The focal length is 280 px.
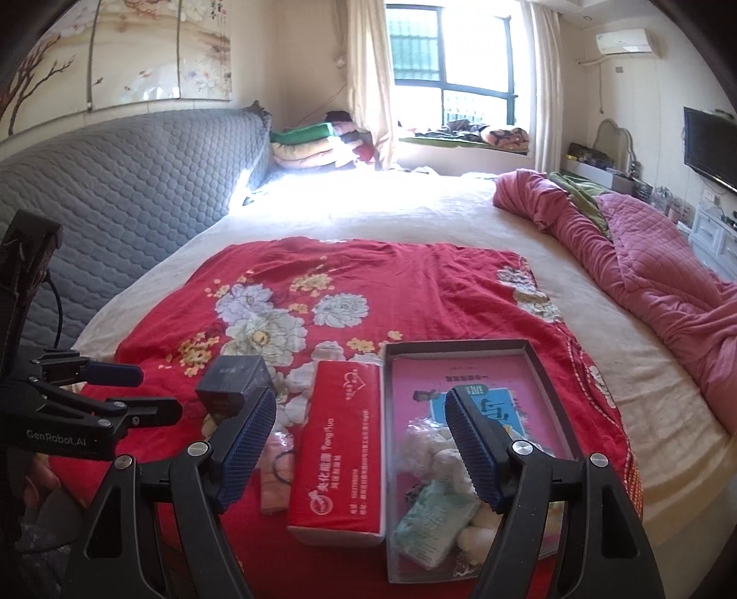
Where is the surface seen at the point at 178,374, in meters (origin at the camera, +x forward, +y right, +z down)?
(0.386, -0.301, 0.096)

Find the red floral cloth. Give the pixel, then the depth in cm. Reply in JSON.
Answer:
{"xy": [369, 277], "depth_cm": 60.3}

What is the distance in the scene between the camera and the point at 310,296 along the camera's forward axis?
557 millimetres

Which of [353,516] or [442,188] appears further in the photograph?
[442,188]

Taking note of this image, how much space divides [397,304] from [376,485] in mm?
363

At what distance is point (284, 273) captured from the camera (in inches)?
24.79

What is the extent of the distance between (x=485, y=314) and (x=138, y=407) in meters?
0.486

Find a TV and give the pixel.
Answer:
[710, 148]

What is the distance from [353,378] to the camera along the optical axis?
0.904 feet

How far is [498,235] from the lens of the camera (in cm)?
78.9

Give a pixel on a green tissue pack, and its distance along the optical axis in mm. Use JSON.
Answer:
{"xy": [435, 516], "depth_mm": 184}

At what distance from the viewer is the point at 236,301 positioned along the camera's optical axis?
0.563 m

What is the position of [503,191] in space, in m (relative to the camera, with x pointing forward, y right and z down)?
(0.965, 0.562, -0.497)

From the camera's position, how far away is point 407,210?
98.4 cm

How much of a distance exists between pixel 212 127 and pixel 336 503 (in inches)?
60.47

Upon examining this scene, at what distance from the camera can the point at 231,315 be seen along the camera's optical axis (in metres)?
0.520

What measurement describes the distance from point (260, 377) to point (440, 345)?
0.245 m

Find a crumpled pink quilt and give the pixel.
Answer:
(645, 272)

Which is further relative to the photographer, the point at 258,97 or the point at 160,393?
the point at 258,97

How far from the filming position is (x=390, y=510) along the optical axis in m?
0.225

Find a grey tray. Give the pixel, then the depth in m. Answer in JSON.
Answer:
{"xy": [535, 366], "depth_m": 0.348}

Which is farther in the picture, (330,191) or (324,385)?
(330,191)

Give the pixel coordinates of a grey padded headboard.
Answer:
(115,194)
